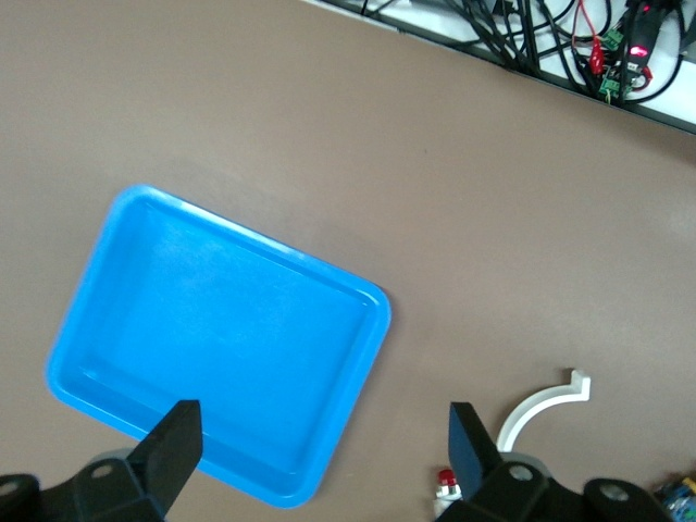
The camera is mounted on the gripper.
What's the left-right separation from the fingertips to the blue plastic tray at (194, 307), in metres?
Answer: left: 0.173 meters
Does the TCP fall short of the blue plastic tray after 0.72 meters along its heading?
Answer: no
